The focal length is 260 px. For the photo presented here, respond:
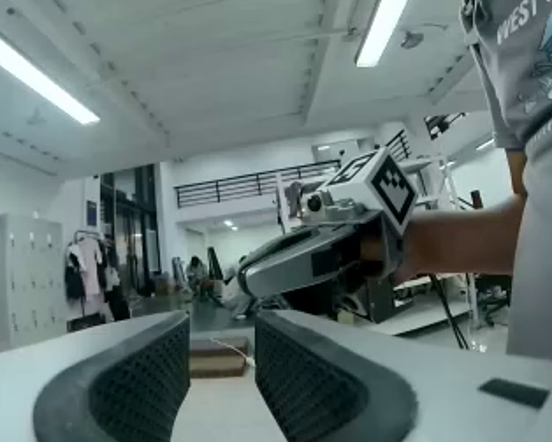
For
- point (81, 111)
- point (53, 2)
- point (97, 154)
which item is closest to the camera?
point (53, 2)

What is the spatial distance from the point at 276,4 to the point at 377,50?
894 mm

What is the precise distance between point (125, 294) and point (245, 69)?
434.7 cm

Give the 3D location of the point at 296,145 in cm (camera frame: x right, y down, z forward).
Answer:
(49.5, -172.2, 598.5)

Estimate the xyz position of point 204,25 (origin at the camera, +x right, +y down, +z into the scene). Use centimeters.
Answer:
(-50.2, -151.3, 167.1)

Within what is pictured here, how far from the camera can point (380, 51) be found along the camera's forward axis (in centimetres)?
192.6

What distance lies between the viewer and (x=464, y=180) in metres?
5.473

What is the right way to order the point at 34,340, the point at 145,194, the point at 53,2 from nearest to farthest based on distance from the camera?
the point at 53,2 → the point at 34,340 → the point at 145,194

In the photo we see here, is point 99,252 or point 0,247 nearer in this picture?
point 0,247

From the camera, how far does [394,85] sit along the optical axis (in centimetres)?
311.9

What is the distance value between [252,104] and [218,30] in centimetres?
127.8

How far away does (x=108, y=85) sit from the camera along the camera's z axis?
1790mm

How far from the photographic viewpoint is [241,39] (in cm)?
191.8

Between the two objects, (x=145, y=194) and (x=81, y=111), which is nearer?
(x=81, y=111)

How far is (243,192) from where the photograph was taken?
18.491 ft

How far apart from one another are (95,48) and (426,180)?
13.568ft

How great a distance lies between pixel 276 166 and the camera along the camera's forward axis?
5845mm

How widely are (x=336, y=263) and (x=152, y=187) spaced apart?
568.2 cm

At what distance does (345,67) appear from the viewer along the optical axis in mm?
2584

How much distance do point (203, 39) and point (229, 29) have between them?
0.783 ft

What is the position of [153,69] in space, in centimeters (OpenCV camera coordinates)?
(-107.5, -137.2, 198.5)

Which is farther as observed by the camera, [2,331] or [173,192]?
[173,192]

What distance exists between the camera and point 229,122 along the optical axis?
3.371m
